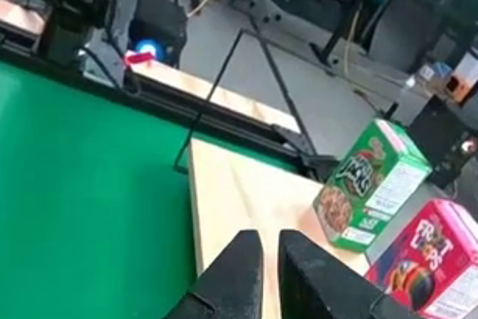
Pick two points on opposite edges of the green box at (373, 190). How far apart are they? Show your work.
Real size ~ 7.6 cm
Edge pixels: (340, 164), (397, 210)
Apparent size = sqrt((397 - 340)**2 + (210 - 164)**2) = 73 px
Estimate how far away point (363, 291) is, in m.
0.08
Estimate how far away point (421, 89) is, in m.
4.81
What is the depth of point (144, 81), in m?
0.69
